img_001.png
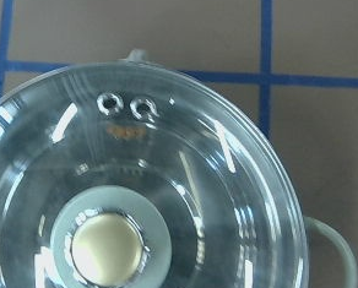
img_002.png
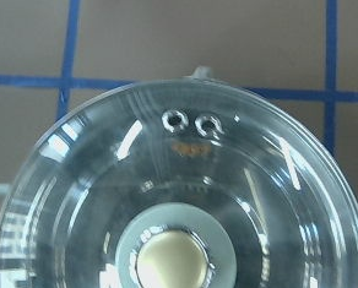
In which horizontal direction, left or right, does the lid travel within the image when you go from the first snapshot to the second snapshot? right
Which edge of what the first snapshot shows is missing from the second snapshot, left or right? right
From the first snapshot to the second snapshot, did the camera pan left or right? left
